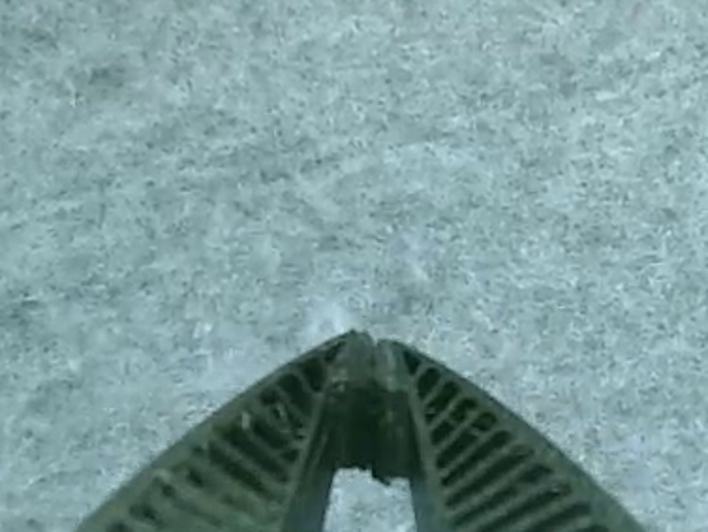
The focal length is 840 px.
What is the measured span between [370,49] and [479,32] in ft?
0.10

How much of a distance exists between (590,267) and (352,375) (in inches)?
4.44

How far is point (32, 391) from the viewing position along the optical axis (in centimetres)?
21.8

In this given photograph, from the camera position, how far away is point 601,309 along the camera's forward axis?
21.4 centimetres

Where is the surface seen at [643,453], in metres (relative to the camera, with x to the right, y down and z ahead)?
(0.073, 0.047, 0.212)

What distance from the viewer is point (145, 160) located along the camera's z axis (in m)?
0.22

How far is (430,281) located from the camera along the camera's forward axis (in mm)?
216

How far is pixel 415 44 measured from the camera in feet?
0.73

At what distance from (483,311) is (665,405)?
52 mm

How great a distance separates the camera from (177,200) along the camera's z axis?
0.722 feet

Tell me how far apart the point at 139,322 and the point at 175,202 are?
0.03m

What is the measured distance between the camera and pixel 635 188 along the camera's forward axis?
0.22 metres

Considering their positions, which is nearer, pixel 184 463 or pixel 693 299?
pixel 184 463

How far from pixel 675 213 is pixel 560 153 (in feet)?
0.11

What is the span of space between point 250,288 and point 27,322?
0.179 ft

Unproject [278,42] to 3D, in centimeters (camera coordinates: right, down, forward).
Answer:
(-2.0, -5.9, 22.3)

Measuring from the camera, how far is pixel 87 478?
21.5 centimetres

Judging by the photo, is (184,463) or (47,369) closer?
(184,463)

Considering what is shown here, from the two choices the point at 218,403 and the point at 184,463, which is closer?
the point at 184,463

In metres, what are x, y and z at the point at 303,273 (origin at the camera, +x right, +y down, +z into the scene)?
(-0.013, 0.002, 0.218)

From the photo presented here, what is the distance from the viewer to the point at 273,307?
0.712 feet
